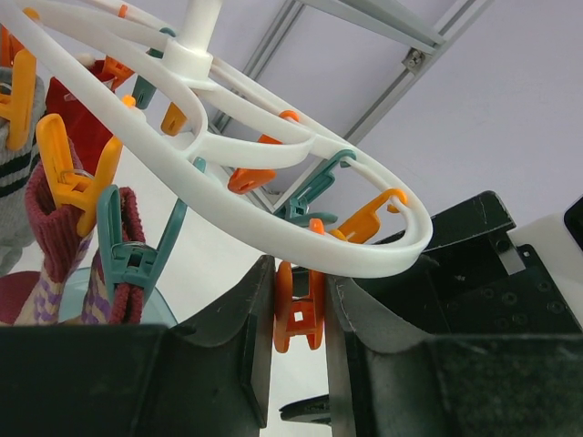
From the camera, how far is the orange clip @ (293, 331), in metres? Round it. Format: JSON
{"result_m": 0.13}
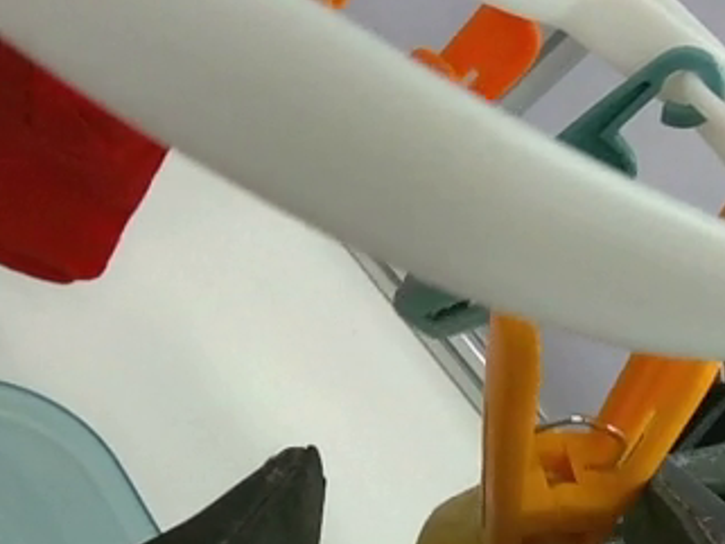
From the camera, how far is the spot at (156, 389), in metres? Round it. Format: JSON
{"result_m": 0.60}
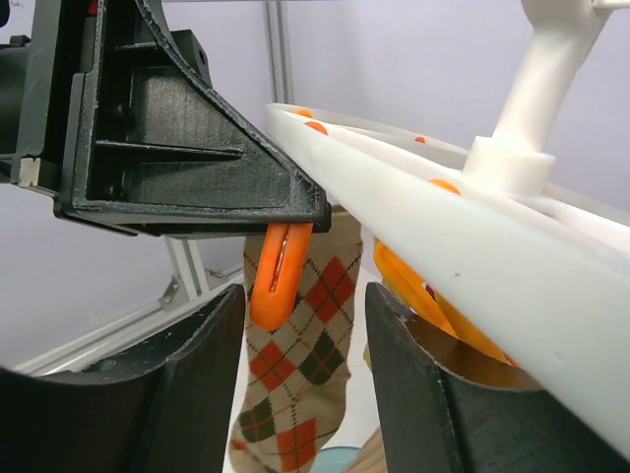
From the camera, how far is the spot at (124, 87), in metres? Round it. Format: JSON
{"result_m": 0.14}
